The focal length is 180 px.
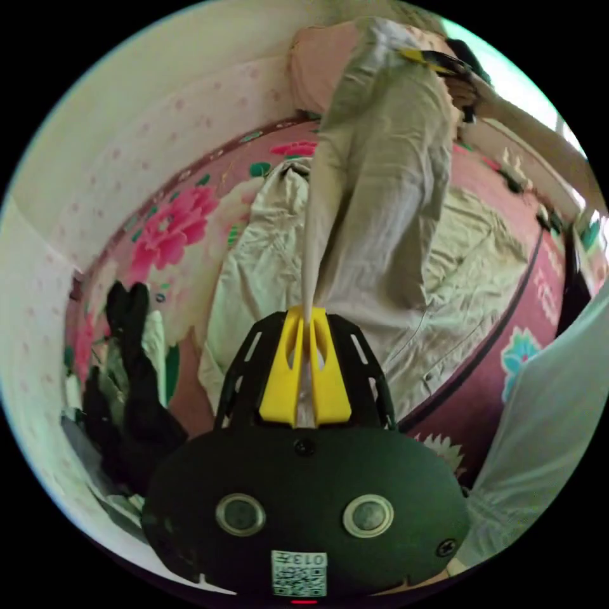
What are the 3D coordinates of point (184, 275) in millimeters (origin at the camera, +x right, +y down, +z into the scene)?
(-349, -100, 437)

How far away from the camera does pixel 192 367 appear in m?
0.323

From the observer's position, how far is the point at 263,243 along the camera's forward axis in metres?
0.400

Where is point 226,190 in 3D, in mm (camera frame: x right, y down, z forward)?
(-320, -474, 578)

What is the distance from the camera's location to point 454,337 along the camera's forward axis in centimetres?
21.1

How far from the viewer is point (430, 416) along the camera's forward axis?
21.0 cm

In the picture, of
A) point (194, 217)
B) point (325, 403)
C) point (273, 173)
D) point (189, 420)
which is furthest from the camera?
point (194, 217)

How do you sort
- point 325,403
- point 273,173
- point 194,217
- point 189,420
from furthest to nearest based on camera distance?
point 194,217 → point 273,173 → point 189,420 → point 325,403

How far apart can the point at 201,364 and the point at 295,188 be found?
0.471m

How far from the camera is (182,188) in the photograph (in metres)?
0.745

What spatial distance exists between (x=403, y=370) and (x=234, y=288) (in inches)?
13.08

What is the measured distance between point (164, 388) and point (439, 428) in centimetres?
55.3

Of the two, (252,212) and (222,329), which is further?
(252,212)

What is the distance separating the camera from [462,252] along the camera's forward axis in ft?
0.982

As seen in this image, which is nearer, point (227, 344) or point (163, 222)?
point (227, 344)

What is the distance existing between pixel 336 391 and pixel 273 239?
15.74 inches

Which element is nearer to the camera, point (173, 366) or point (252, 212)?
point (173, 366)

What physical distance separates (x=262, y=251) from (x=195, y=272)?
0.680 ft

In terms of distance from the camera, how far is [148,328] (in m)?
0.369

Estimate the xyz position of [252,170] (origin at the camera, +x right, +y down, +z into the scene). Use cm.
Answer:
(-23.1, -58.7, 60.4)

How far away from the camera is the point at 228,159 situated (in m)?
0.749

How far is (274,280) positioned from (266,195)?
0.959ft

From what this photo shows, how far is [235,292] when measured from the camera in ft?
1.122
